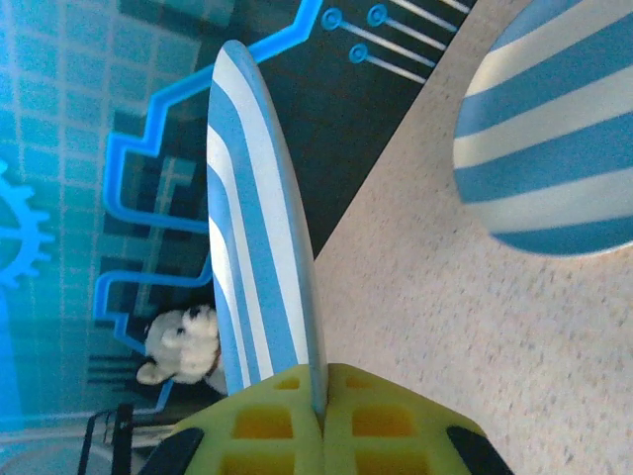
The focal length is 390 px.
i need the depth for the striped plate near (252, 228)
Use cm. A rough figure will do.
17cm
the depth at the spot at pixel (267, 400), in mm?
73mm
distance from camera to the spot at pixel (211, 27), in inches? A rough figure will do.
13in
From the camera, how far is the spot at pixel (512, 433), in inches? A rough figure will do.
11in
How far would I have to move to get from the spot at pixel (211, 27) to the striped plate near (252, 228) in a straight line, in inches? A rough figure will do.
10in
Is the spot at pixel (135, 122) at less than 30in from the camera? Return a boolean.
true
